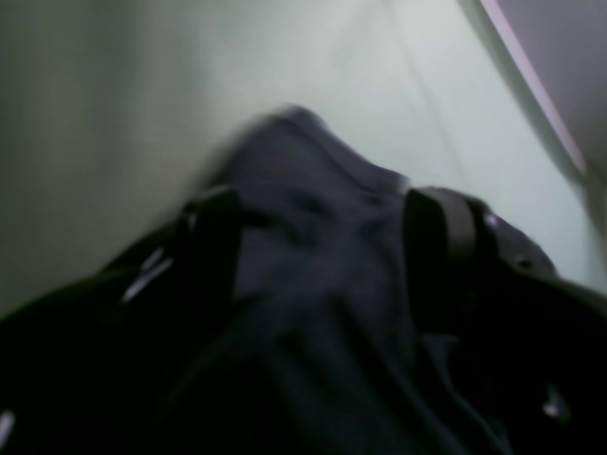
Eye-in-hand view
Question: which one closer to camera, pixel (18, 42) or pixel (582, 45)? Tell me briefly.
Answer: That's pixel (18, 42).

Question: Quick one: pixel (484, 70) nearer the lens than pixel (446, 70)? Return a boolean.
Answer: false

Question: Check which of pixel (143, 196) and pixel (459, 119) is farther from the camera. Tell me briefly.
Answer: The farther one is pixel (459, 119).

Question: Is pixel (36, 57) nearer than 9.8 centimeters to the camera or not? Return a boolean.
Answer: false

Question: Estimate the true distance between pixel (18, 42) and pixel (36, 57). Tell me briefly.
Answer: It's about 0.8 centimeters.

